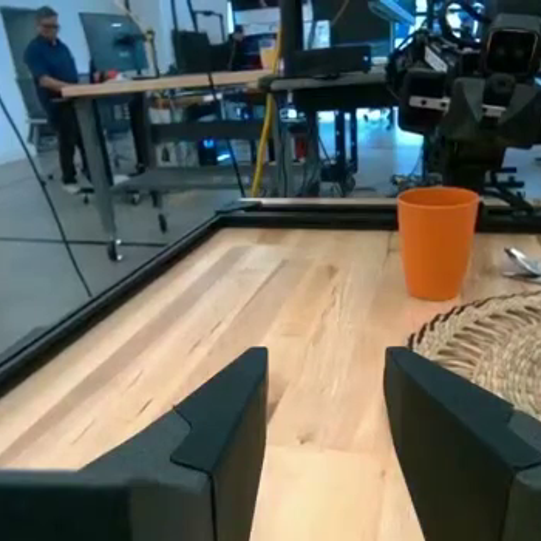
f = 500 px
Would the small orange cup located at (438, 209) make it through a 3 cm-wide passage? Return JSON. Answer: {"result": false}
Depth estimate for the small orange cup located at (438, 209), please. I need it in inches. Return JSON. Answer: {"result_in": 17.7}
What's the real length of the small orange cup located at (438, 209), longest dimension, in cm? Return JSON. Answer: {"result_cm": 11.3}
